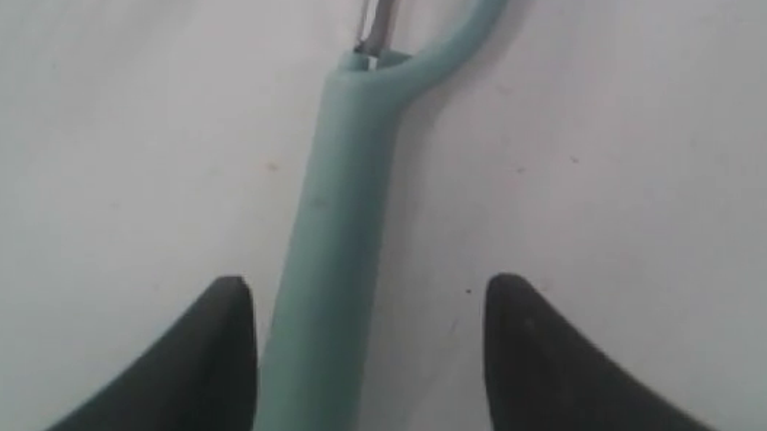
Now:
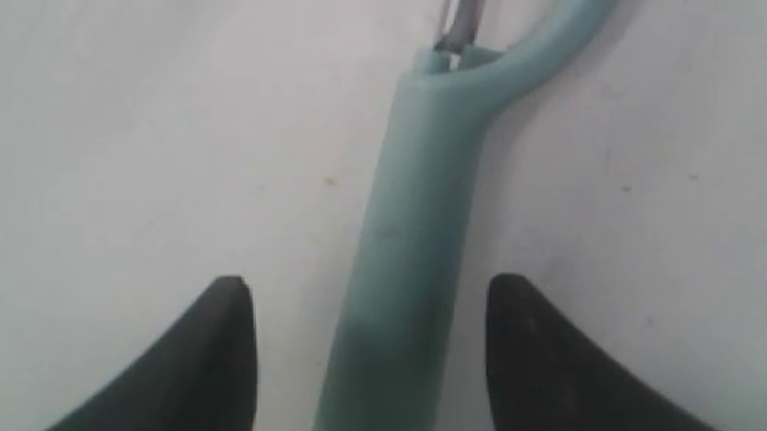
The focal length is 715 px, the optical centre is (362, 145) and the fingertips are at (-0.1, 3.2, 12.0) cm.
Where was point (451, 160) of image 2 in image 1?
[370, 145]
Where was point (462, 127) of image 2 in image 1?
[378, 116]
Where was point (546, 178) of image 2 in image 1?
[452, 163]
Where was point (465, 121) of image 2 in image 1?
[382, 110]
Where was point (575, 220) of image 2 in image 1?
[478, 198]
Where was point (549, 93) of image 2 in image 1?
[453, 92]
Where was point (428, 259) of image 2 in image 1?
[352, 229]
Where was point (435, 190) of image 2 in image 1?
[357, 169]
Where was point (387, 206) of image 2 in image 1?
[318, 184]
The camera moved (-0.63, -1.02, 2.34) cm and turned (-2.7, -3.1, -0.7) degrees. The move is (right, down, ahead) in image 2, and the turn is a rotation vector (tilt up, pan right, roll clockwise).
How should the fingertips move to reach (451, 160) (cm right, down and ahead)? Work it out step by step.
In image 1: (370, 145)
Lens distortion: small
Without the rotation = (370, 145) rotated by (2.7, 3.1, 0.7) degrees = (409, 112)
Parallax in y = 112 - 160 = -48 px
Pixels from centre = 112 - 145 = -33 px
Depth = (focal length × move down - pixels from centre × move ahead) / parallax = (715 × (-1.02) - (-33) × 2.34) / (-48) = (-729.3 - (-77.22)) / (-48) = -652.08 / (-48) = 13.6 cm
Right of the camera = (x - centre x) × depth / focal length = (451 - 362) × 13.6 / 715 = 1.7 cm
Down from the camera = (y - centre y) × depth / focal length = (160 - 145) × 13.6 / 715 = 0.3 cm
Offset = (right, down, depth) - fingertips = (1.7, 0.3, 13.6) - (-0.1, 3.2, 12.0) = (1.8, -2.9, 1.6) cm
Between the fingers? no
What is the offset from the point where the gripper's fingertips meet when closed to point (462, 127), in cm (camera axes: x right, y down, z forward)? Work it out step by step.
In image 1: (378, 116)
Lens distortion: small
Without the rotation = (378, 116) rotated by (2.7, 3.1, 0.7) degrees = (417, 82)
Parallax in x = 417 - 462 = -45 px
Pixels from centre = 417 - 362 = 55 px
Depth = (focal length × move right - pixels from centre × move ahead) / parallax = (715 × (-0.63) - 55 × 2.34) / (-45) = (-450.45 - 128.7) / (-45) = -579.15 / (-45) = 12.9 cm
Right of the camera = (x - centre x) × depth / focal length = (462 - 362) × 12.9 / 715 = 1.8 cm
Down from the camera = (y - centre y) × depth / focal length = (127 - 145) × 12.9 / 715 = -0.3 cm
Offset = (right, down, depth) - fingertips = (1.8, -0.3, 12.9) - (-0.1, 3.2, 12.0) = (1.9, -3.5, 0.9) cm
Between the fingers? no
